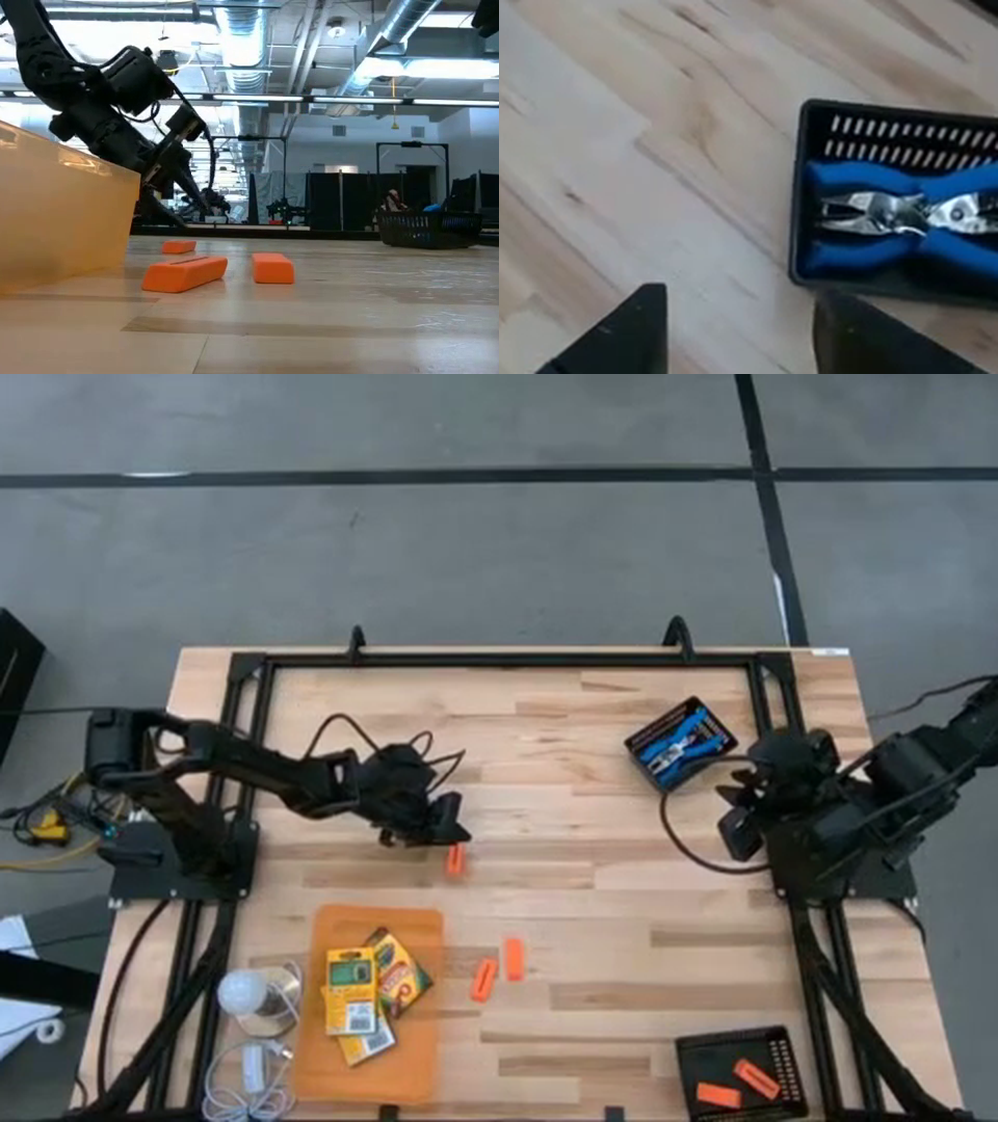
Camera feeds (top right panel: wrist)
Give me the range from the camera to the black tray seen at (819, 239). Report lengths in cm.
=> 38.0
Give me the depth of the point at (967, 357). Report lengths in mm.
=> 379
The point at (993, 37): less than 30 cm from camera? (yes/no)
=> no
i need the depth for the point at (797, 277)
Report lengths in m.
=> 0.333
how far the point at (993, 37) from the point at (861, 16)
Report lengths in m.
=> 0.093
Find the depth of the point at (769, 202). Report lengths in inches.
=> 16.1
